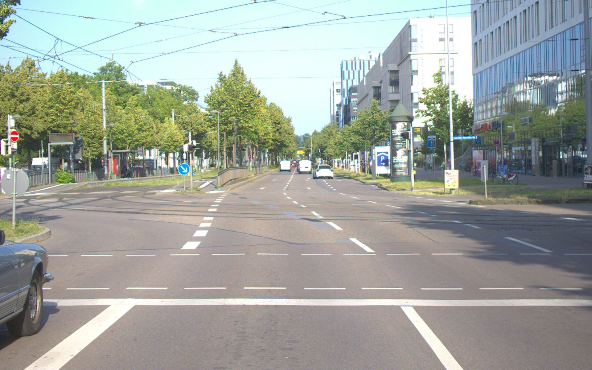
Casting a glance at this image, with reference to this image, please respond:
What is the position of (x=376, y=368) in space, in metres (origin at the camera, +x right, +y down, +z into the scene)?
(0.63, 1.41, 8.02)

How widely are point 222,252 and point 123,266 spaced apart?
2619 mm

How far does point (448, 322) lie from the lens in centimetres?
1031

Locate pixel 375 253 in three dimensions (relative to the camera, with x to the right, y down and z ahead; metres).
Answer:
(1.35, 1.19, 17.46)

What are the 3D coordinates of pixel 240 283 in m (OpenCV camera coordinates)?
(-0.69, 1.29, 13.41)

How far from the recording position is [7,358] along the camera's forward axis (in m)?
8.30

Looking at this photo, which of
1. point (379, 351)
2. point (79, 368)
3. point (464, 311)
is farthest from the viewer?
point (464, 311)

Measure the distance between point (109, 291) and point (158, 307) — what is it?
1636 mm

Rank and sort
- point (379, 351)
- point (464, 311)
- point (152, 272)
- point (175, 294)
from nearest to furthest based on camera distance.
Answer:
point (379, 351) < point (464, 311) < point (175, 294) < point (152, 272)

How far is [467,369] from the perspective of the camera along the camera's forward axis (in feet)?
26.2

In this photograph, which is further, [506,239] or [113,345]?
[506,239]

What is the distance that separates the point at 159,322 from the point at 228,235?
1133cm

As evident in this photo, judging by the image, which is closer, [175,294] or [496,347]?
[496,347]

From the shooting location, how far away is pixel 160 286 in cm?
1310

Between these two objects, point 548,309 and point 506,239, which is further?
point 506,239

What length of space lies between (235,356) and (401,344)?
152cm

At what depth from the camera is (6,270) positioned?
796 centimetres

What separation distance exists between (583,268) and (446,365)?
7.92 m

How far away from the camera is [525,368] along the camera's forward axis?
313 inches

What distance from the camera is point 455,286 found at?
13215 millimetres

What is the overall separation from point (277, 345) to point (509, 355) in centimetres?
192

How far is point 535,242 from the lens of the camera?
19.4m

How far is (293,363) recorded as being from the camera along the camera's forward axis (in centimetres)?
809
